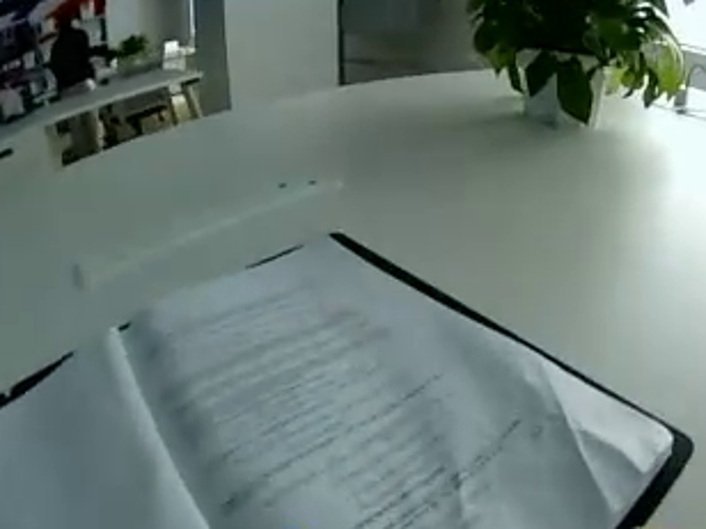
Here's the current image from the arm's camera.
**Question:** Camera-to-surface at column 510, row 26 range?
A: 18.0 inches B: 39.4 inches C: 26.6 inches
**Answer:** C

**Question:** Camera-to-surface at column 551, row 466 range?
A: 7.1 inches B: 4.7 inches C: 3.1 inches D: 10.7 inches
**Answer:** A

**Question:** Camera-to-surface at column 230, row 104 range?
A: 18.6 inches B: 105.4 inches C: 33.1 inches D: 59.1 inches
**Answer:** B

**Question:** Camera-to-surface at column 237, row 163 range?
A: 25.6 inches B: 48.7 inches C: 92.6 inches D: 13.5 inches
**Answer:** A

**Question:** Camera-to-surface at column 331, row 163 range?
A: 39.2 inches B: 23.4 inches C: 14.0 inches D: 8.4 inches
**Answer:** B

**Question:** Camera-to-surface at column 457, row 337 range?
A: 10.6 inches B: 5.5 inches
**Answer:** A

